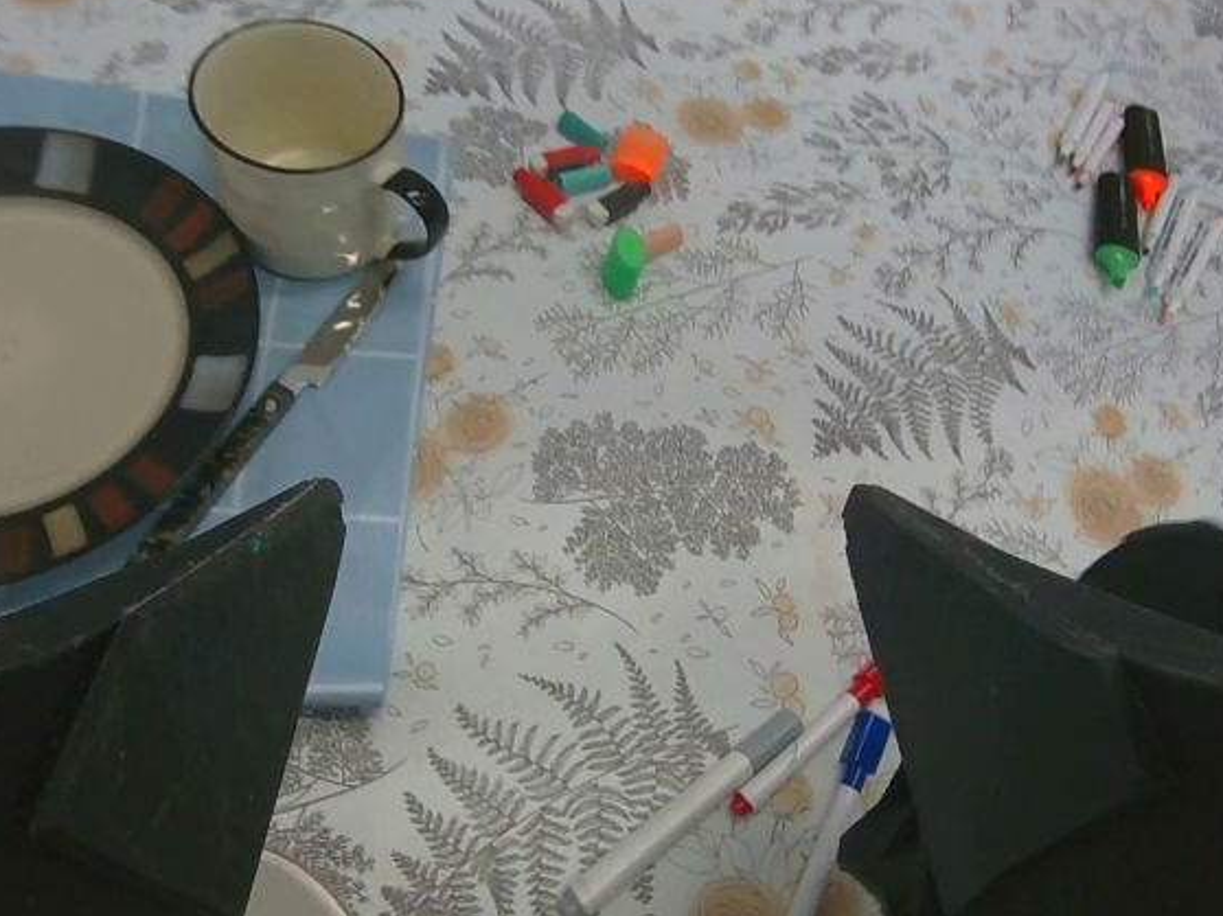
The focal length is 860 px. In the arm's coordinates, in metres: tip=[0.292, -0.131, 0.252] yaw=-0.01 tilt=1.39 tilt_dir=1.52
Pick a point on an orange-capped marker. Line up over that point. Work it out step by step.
Orange-capped marker: pixel (641, 152)
Where the gripper would land: (478, 717)
Gap right in the image ≈ 0.068 m
Gap up in the image ≈ 0.302 m
Image right, in the arm's axes = (cos(yaw), sin(yaw)) = (cos(-0.01), sin(-0.01)) = (1.000, -0.010)
Image up, in the arm's axes = (-sin(yaw), cos(yaw)) = (0.010, 1.000)
Move = gap right × image right + gap up × image up = 0.068 × (1.000, -0.010) + 0.302 × (0.010, 1.000) = (0.071, 0.301) m
Goal = tip + move = (0.292, -0.131) + (0.071, 0.301) = (0.363, 0.170) m
Distance to move = √(0.071² + 0.301²) = 0.309 m
Lined up to begin with (within 0.02 m)? 0.309 ≥ 0.02, so no
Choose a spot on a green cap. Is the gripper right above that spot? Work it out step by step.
Green cap: pixel (625, 259)
Where the gripper would land: (478, 717)
Gap right in the image ≈ 0.056 m
Gap up in the image ≈ 0.217 m
Image right, in the arm's axes = (cos(yaw), sin(yaw)) = (cos(-0.01), sin(-0.01)) = (1.000, -0.010)
Image up, in the arm's axes = (-sin(yaw), cos(yaw)) = (0.010, 1.000)
Move = gap right × image right + gap up × image up = 0.056 × (1.000, -0.010) + 0.217 × (0.010, 1.000) = (0.058, 0.216) m
Goal = tip + move = (0.292, -0.131) + (0.058, 0.216) = (0.350, 0.085) m
Distance to move = √(0.058² + 0.216²) = 0.224 m
Lined up (within 0.02 m)? 0.224 ≥ 0.02, so no
